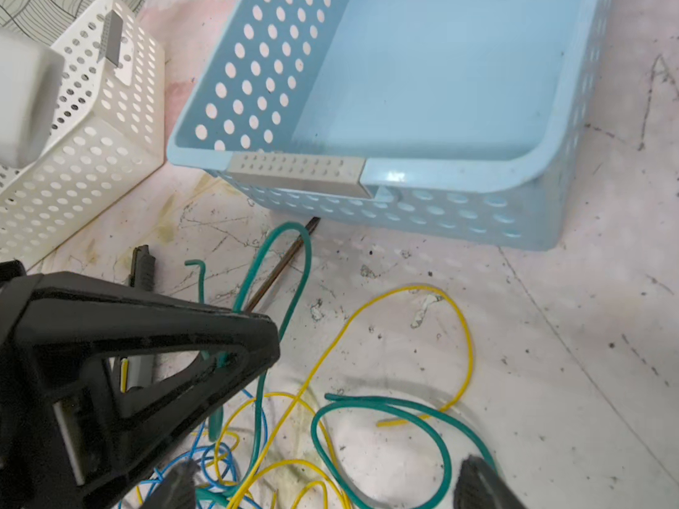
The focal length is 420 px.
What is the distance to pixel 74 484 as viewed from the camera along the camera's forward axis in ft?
0.389

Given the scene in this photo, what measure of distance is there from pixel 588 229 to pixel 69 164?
1.331 ft

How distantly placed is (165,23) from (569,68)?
55.9 cm

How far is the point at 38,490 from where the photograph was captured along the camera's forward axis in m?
0.114

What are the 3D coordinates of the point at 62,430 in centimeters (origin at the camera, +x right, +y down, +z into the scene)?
(-7.8, 4.6, 11.4)

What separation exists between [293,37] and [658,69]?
0.725ft

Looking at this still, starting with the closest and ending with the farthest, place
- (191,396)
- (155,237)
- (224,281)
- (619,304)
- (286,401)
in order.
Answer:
(191,396)
(619,304)
(286,401)
(224,281)
(155,237)

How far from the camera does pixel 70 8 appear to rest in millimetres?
581

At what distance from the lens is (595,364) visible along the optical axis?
0.565 feet

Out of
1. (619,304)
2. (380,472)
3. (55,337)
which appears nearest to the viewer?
(55,337)

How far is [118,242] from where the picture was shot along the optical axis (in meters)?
0.394

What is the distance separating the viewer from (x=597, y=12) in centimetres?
14.2

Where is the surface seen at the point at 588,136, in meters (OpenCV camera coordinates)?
(0.121, -0.054, 0.207)

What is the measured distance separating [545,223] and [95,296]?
0.168 meters

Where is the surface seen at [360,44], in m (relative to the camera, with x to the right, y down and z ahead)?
(0.015, -0.149, 0.313)

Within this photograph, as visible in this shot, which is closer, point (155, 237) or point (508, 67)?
point (508, 67)

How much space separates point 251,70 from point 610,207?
223mm

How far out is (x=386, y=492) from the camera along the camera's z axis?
0.634ft

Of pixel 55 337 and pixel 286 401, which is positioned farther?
pixel 286 401

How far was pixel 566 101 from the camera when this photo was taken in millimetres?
128

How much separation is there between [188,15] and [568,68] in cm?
51.3

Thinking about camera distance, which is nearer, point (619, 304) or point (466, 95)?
point (619, 304)

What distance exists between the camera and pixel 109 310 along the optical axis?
0.128 metres
